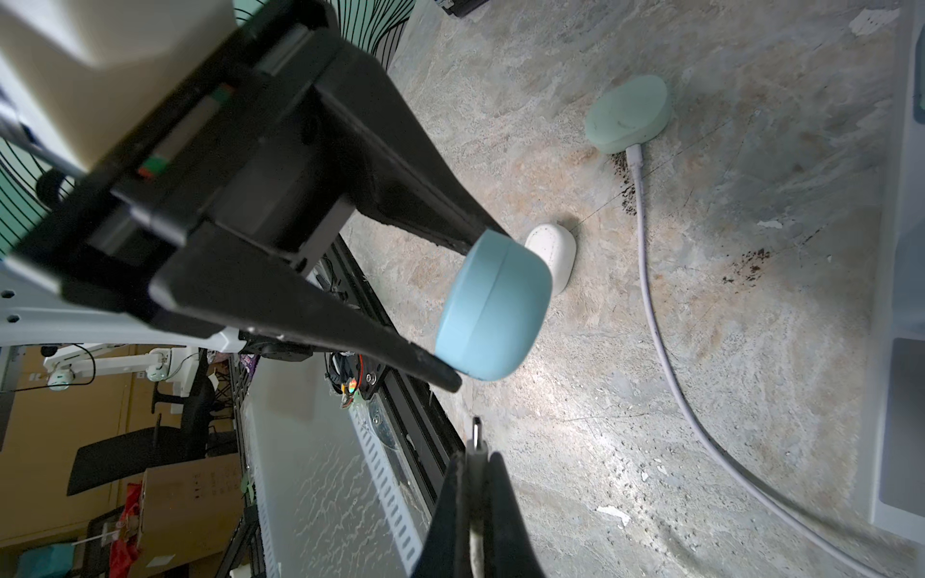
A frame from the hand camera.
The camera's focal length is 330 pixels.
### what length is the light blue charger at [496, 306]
close to 1.5 in

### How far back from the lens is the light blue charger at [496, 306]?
Estimated at 3.4 in.

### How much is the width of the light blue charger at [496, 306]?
Roughly 1.0 in.

